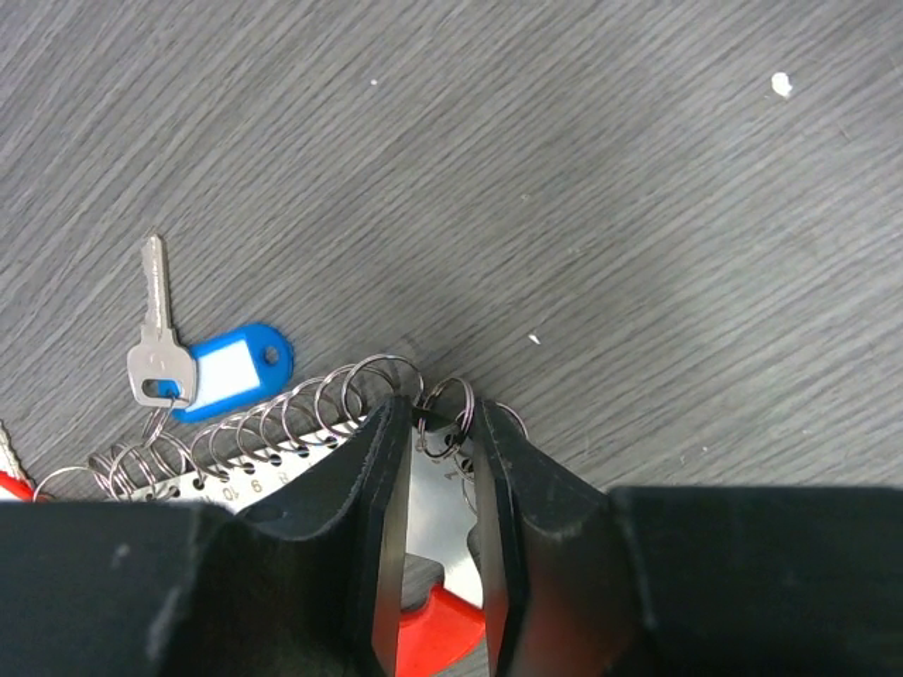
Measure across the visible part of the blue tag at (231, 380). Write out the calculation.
Physical size ~ 2.2 cm
Edge pixels: (215, 338), (242, 408)
Apparent size = sqrt((242 - 215)**2 + (408 - 338)**2) = 75 px
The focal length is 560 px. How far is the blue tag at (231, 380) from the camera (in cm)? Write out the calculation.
Distance = focal length * physical size / apparent size = 560 * 2.2 / 75 = 16.4 cm
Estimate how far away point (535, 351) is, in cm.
14.7
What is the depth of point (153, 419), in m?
0.179
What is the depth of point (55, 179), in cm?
16.9
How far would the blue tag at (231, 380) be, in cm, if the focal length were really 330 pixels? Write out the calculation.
Distance = focal length * physical size / apparent size = 330 * 2.2 / 75 = 9.7 cm
